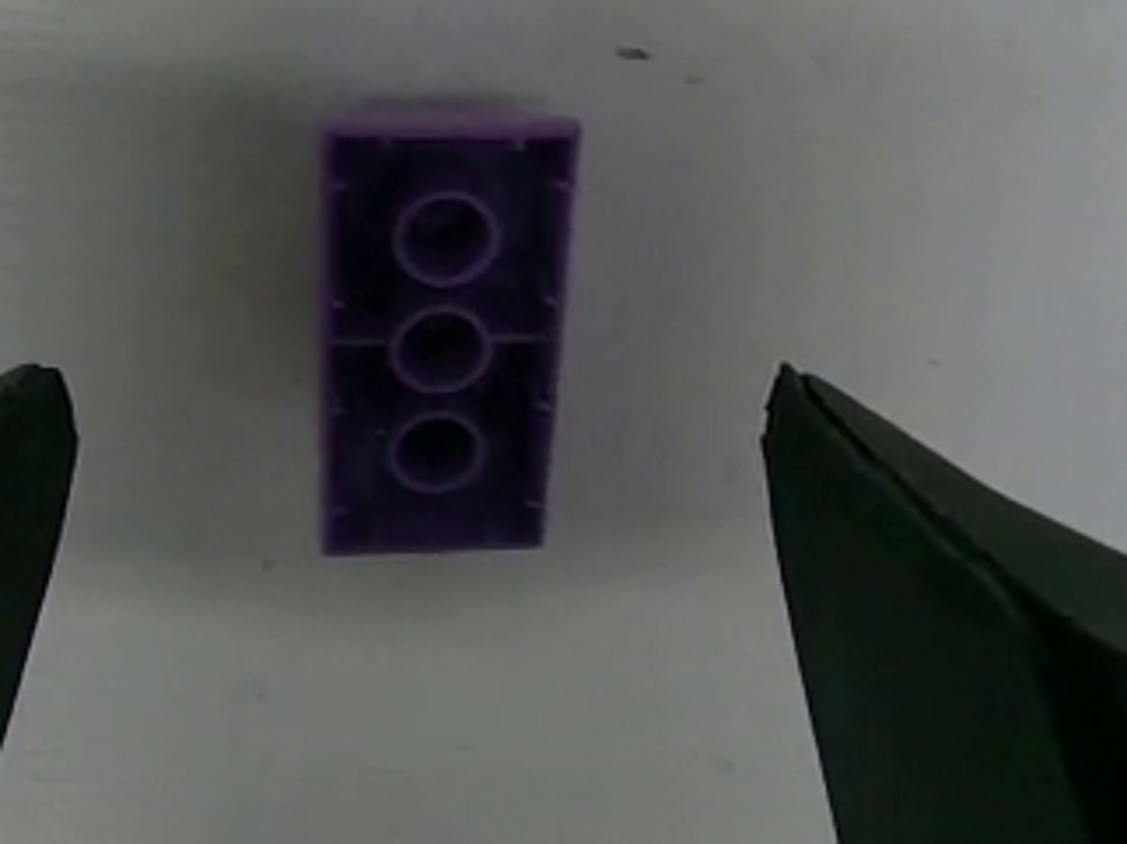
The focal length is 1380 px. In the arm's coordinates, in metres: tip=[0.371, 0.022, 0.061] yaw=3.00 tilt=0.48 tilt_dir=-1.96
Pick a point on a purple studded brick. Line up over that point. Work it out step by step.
Purple studded brick: at (446, 327)
Where the gripper would land: (396, 291)
Gap right in the picture ~ 0.006 m
Gap up in the picture ~ -0.006 m
Picture right, in the arm's axes = (cos(yaw), sin(yaw)) = (cos(3.00), sin(3.00)) = (-0.990, 0.141)
Picture up, in the arm's axes = (-sin(yaw), cos(yaw)) = (-0.141, -0.990)
Move = gap right * picture right + gap up * picture up = 0.006 * (-0.990, 0.141) + (-0.006) * (-0.141, -0.990) = (-0.005, 0.007) m
Target = tip + move = (0.371, 0.022) + (-0.005, 0.007) = (0.366, 0.029) m
Distance to move = sqrt((-0.005)**2 + 0.007**2) = 0.009 m
Lined up already (within 0.02 m)? 0.009 < 0.02, so yes
